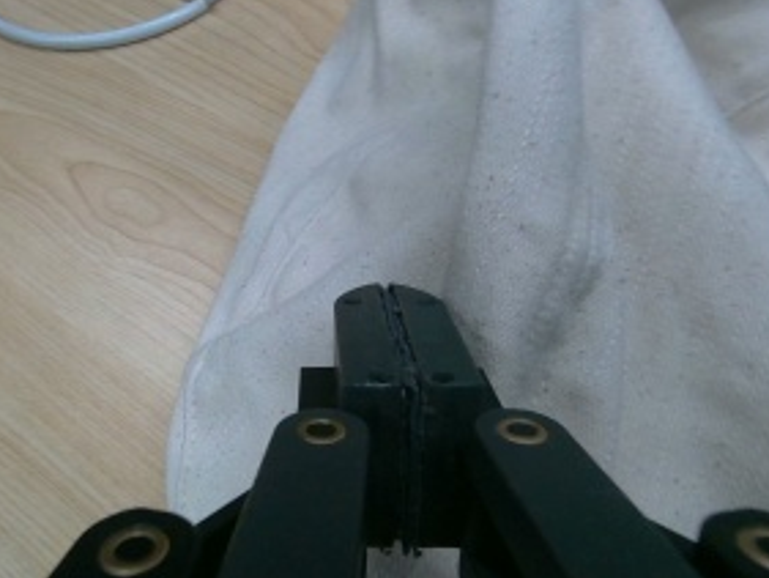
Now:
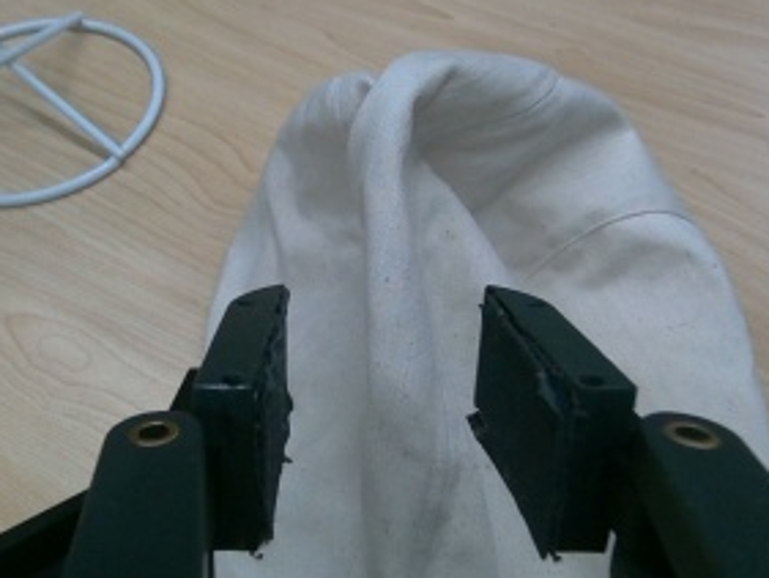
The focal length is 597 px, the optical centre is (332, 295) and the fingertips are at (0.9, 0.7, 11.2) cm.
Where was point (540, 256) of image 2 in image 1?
[726, 105]
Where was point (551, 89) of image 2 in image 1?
out of view
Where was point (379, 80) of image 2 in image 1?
out of view
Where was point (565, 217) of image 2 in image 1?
out of view
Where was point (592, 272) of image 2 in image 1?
out of view
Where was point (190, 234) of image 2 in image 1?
[285, 83]
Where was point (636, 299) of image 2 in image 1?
out of view
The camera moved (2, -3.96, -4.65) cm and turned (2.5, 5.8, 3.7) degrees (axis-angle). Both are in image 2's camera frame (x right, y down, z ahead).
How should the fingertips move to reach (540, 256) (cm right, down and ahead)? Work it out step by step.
Match in image 1: (726, 105)
Lens distortion: small
Without the rotation = (726, 105) rotated by (-2.5, -5.8, -3.7) degrees = (629, 122)
Disparity in y = 122 - 256 = -134 px
Pixels from centre = 122 - 295 = -173 px
Depth = (focal length * move down - pixels from centre * move ahead) / disparity = (597 * (-3.96) - (-173) * (-4.65)) / (-134) = (-2364.12 - 804.45) / (-134) = -3168.57 / (-134) = 23.6 cm
Right of the camera = (x - centre x) * depth / focal length = (540 - 332) * 23.6 / 597 = 8.2 cm
Down from the camera = (y - centre y) * depth / focal length = (256 - 295) * 23.6 / 597 = -1.5 cm
Offset = (right, down, depth) - fingertips = (8.2, -1.5, 23.6) - (0.9, 0.7, 11.2) = (7.3, -2.2, 12.4) cm
Would the fingertips close on that exact spot? no
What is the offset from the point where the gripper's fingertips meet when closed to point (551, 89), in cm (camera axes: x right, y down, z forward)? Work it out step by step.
Match in image 1: out of view, so can't triangulate
Estimated depth: about 19.1 cm
Right of the camera = (x - centre x) * depth / focal length = (551 - 332) * 19.1 / 597 = 7.0 cm
Down from the camera = (y - centre y) * depth / focal length = (89 - 295) * 19.1 / 597 = -6.6 cm
Offset = (right, down, depth) - fingertips = (7.0, -6.6, 19.1) - (0.9, 0.7, 11.2) = (6.1, -7.3, 7.9) cm
Would the fingertips close on that exact spot? no
